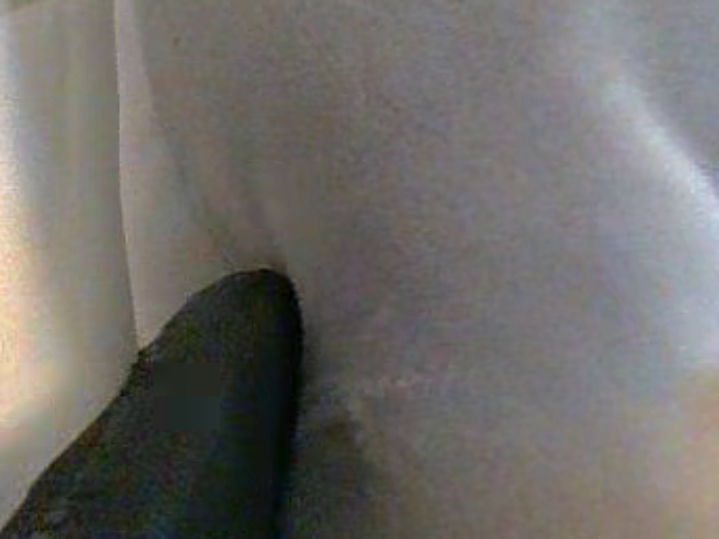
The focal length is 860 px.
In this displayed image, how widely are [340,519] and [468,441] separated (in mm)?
15

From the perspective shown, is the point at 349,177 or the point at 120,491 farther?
the point at 349,177

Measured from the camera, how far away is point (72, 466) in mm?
69

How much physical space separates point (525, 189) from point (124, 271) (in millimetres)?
63

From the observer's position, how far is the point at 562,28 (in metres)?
0.079

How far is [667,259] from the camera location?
0.079m

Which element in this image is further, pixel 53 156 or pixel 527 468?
pixel 53 156

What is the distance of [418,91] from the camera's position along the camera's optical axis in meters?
0.083

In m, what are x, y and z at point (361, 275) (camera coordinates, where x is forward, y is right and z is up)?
(0.087, 0.001, -0.001)

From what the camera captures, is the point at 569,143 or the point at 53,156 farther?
the point at 53,156

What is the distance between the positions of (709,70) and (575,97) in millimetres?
14

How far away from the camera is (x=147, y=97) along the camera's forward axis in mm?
118

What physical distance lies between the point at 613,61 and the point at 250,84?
0.039 meters

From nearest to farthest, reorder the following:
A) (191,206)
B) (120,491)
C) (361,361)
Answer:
(120,491) → (361,361) → (191,206)

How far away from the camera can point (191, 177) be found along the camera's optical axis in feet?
0.367

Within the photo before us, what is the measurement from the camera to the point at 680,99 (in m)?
0.080

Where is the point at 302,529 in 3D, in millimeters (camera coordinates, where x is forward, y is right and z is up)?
(87, -5, -26)

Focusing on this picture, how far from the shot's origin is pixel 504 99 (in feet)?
0.264

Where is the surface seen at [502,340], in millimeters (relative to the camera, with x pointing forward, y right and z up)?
(80, 14, -7)

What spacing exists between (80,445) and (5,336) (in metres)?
0.049

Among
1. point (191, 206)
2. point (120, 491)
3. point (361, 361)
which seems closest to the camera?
point (120, 491)

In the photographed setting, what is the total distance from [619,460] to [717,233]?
25 mm

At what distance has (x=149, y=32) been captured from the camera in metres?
0.115
